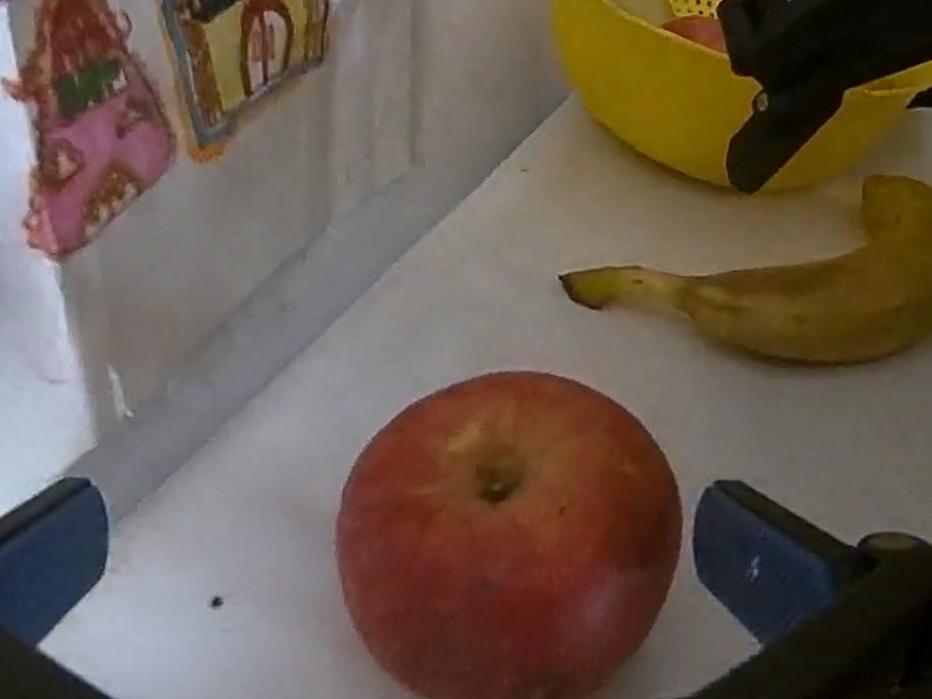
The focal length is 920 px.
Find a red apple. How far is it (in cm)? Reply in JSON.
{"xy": [513, 516], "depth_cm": 15.5}
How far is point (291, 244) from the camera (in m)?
0.28
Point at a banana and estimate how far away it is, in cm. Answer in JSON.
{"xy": [863, 303], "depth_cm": 25.7}
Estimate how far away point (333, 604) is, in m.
0.20
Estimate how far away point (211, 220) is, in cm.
23.9
